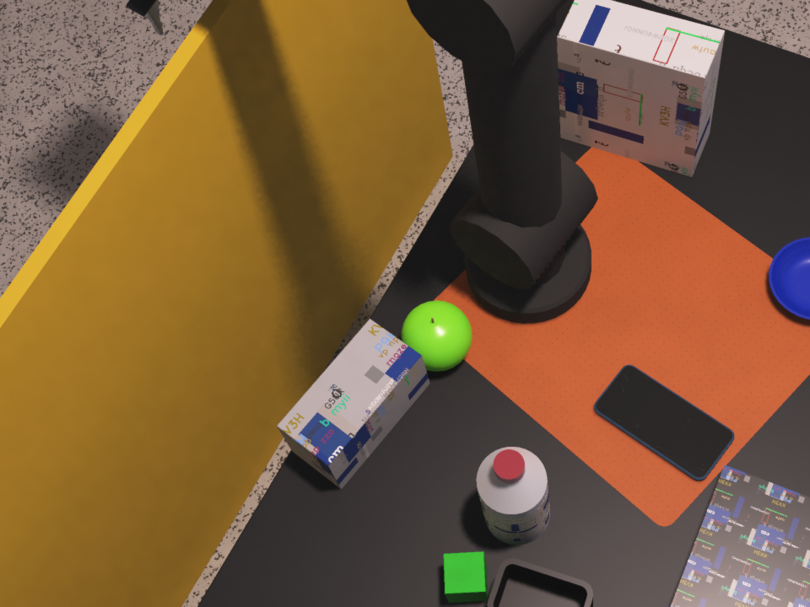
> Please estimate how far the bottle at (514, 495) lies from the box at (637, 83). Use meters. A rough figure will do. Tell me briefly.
approx 0.5 m
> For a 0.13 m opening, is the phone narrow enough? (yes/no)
yes
